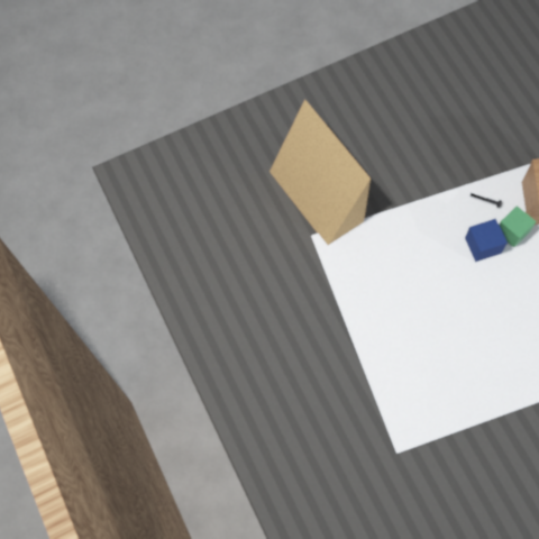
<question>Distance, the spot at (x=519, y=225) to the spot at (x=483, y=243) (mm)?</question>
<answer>46 mm.</answer>
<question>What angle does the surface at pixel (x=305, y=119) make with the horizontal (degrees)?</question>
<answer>65°.</answer>
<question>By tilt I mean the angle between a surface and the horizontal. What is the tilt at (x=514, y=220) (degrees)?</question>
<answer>0°.</answer>
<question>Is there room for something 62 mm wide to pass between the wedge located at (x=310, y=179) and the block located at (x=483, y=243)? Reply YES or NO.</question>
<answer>YES.</answer>
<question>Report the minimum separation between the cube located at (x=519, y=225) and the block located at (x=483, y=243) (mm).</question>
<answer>4 mm.</answer>
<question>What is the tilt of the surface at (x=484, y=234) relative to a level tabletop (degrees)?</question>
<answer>0°.</answer>
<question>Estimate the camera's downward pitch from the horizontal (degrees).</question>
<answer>68°.</answer>
